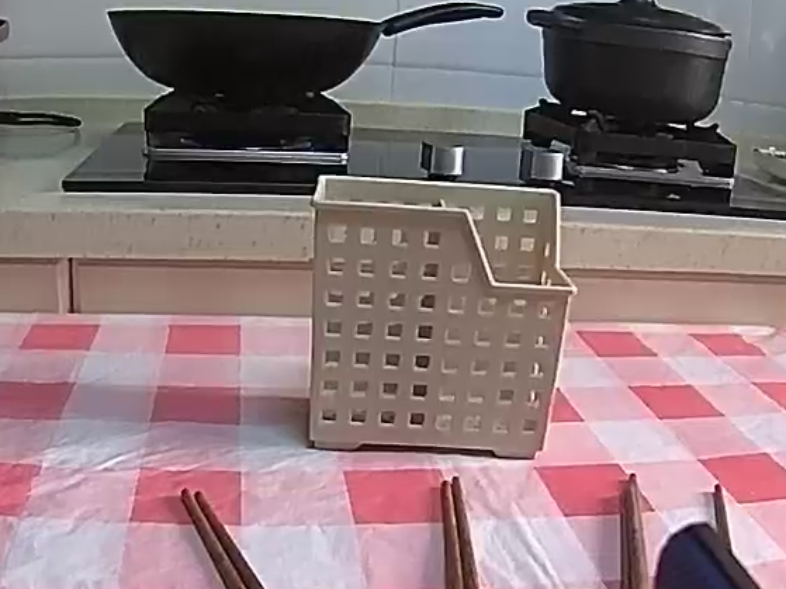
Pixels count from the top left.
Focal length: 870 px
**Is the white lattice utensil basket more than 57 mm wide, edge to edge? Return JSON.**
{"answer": true}

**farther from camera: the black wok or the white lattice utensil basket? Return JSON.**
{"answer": "black wok"}

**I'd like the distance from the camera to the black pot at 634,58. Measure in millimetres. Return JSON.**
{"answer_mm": 876}

